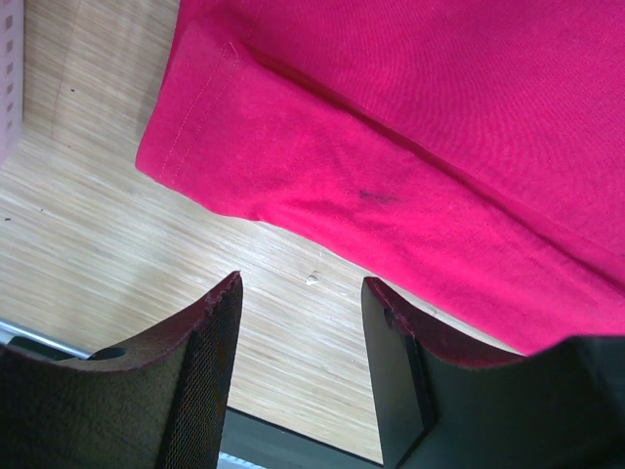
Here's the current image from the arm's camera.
To line up with the cloth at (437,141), the gripper must shift right.
The cloth lies ahead of the gripper tips, along the gripper axis, by 66 mm.
